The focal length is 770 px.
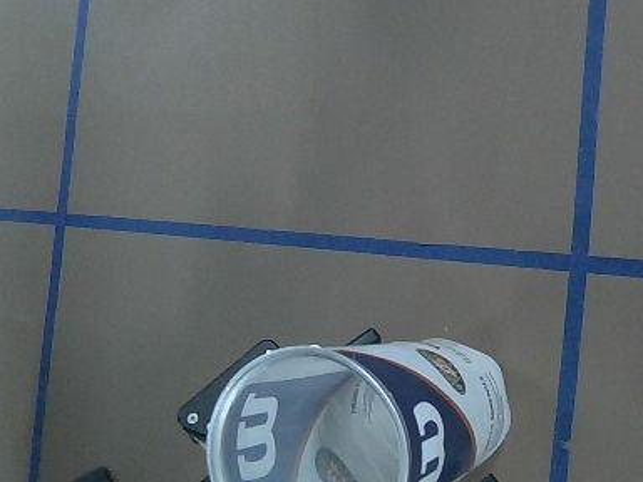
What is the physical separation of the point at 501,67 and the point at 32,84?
0.39m

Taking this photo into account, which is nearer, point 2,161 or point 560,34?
point 560,34

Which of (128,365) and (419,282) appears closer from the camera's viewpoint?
(419,282)

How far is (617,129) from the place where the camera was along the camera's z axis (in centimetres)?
42.8

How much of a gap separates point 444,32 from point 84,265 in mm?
325

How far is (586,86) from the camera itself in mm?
438

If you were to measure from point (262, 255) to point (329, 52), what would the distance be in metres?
0.14

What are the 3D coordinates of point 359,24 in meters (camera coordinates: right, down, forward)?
(0.025, -0.143, 0.513)

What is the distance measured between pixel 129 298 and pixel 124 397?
0.07 meters

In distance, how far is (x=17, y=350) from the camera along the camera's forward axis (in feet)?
2.09

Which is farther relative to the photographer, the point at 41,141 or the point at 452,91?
the point at 41,141

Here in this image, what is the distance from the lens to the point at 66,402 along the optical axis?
61.0 centimetres

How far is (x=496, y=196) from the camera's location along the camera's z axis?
0.46m

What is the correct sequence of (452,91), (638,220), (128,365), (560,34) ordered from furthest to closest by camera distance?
(128,365) → (452,91) → (560,34) → (638,220)

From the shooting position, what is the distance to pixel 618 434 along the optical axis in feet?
1.36

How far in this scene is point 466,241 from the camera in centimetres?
46.6

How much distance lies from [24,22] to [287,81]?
26.3cm

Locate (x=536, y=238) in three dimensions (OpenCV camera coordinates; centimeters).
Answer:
(12.6, -0.2, 44.5)

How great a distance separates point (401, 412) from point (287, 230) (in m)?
0.29

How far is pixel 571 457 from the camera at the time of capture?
0.42 metres

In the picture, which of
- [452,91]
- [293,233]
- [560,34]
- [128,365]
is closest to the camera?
[560,34]

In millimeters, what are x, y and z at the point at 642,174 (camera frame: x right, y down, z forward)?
(179, -37, 419)

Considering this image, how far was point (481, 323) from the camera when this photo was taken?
1.499ft
